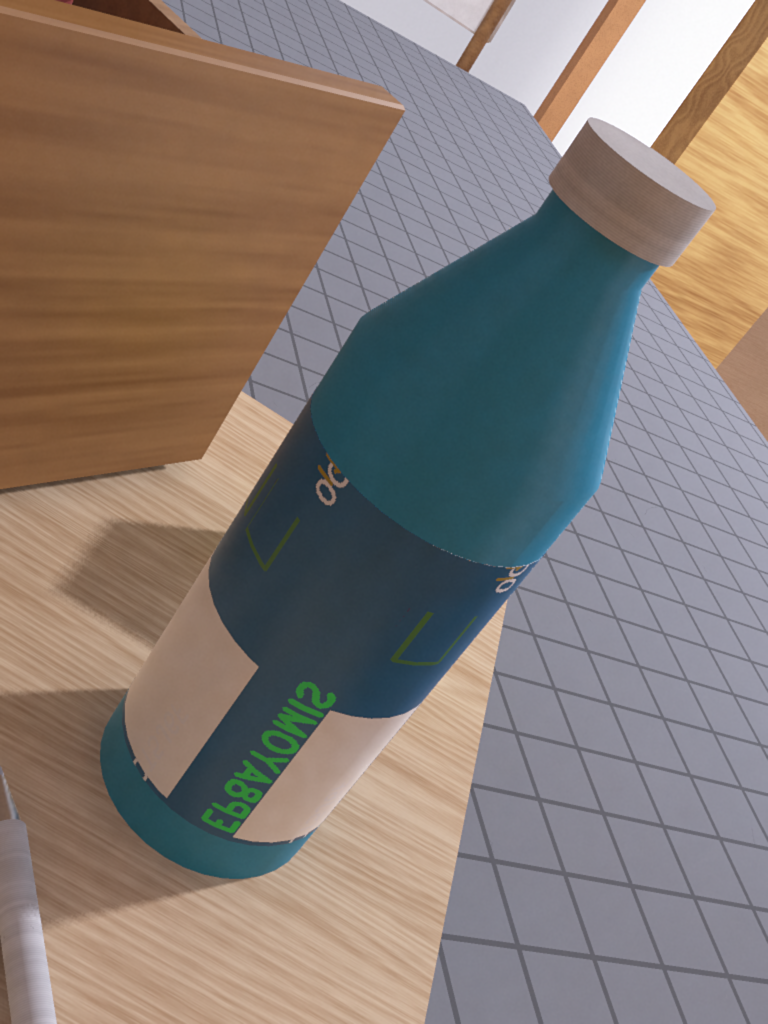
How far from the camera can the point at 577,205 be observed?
216 millimetres

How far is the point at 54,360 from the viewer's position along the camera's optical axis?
0.32 m

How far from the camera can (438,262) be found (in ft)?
2.43

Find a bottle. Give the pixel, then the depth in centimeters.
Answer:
[396, 518], 23.3 centimeters

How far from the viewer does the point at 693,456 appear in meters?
0.72

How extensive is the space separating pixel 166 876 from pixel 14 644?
0.08 m

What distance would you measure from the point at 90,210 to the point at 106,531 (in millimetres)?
117

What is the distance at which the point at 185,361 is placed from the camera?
36.6cm

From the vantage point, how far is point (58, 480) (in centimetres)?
36.7

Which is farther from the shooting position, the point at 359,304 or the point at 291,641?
the point at 359,304

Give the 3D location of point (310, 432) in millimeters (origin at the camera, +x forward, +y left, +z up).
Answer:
(245, 16, 17)

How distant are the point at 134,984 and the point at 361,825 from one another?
9.1 centimetres

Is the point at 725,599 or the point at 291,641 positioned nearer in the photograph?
the point at 291,641

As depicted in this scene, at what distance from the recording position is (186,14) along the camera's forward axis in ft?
2.80

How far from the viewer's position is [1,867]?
10.13 inches

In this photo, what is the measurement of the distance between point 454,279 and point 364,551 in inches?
2.28

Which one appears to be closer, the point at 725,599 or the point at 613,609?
the point at 613,609

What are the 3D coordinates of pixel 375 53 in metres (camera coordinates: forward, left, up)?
(1.087, 0.008, 0.430)
